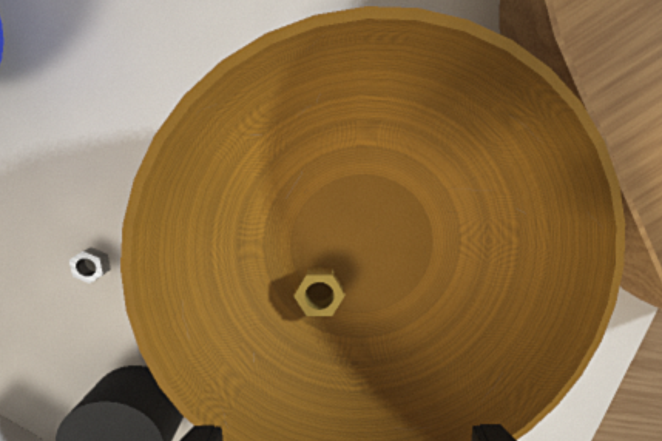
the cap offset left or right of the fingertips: left 10 centimeters
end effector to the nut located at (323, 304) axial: 9 centimeters
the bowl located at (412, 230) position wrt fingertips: right 3 centimeters, up 2 centimeters, forward 10 centimeters
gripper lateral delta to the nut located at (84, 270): left 12 centimeters
